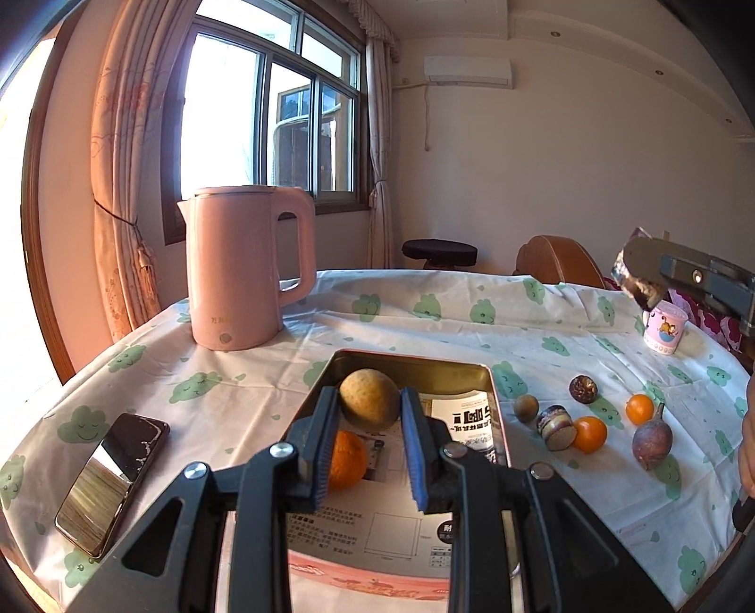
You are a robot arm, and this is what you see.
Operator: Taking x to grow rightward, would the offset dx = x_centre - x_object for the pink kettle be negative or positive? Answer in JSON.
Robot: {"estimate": "positive"}
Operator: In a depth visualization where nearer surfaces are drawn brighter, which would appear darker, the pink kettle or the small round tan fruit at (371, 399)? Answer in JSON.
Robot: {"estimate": "the pink kettle"}
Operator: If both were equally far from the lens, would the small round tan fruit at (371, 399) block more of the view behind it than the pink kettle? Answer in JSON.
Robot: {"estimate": "no"}
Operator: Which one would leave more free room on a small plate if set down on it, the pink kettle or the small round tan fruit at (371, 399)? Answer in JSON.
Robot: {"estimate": "the small round tan fruit"}
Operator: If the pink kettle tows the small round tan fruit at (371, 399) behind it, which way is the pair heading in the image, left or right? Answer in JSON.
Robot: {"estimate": "left"}
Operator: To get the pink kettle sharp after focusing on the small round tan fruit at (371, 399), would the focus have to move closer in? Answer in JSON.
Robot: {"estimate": "no"}
